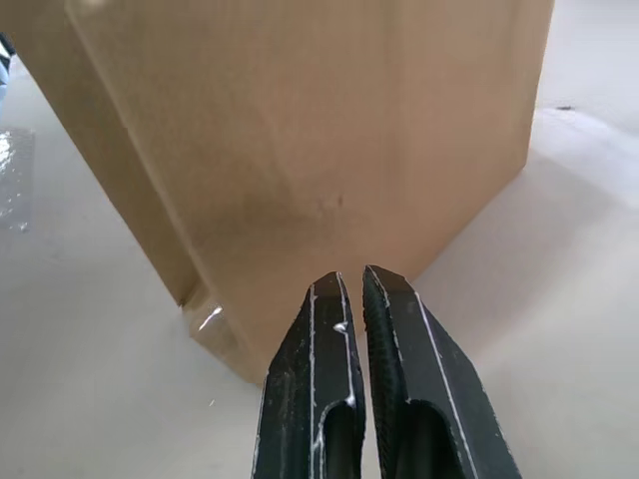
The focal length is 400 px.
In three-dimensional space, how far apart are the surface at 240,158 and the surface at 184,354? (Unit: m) 0.113 m
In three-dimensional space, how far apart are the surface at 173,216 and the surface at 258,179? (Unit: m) 0.021 m
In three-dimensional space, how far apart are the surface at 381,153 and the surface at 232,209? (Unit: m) 0.049 m
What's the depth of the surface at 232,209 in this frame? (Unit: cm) 9.0 cm
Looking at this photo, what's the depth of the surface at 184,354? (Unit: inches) 6.7 in
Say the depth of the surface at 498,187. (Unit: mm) 192 mm
